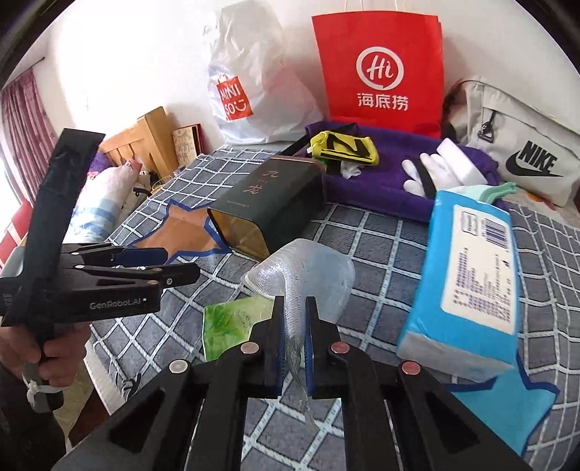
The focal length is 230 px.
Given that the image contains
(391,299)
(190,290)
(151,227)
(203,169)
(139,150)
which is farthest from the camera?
(139,150)

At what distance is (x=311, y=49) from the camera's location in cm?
41.3

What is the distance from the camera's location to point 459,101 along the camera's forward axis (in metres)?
0.29

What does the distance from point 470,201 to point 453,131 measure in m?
0.26

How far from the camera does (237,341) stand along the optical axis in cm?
15.9

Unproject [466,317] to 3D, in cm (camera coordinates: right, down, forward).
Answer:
(10.9, 5.0, 10.4)

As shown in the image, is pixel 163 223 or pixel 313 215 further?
pixel 163 223

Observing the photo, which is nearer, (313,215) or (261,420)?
(261,420)

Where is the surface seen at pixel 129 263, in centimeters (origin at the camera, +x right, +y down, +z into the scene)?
(-15.7, 2.6, 18.3)

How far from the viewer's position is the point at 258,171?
0.26m

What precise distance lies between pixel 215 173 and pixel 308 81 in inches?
12.59

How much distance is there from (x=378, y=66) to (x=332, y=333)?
16.53 inches

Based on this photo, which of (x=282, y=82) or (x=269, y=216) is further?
(x=282, y=82)

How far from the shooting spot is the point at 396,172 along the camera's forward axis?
1.030ft

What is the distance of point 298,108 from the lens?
1.348 feet

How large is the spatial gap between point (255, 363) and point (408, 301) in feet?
0.53

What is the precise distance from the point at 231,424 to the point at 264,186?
0.709ft

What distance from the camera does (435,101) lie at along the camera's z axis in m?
0.29

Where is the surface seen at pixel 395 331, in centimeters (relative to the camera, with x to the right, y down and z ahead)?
(8.7, 7.8, 16.3)

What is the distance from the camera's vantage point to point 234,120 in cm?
43.7

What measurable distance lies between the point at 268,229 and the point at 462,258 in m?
0.17

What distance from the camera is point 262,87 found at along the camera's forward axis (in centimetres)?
35.0

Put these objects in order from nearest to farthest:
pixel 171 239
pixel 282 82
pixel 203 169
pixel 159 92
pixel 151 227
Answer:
pixel 171 239 < pixel 151 227 < pixel 282 82 < pixel 203 169 < pixel 159 92
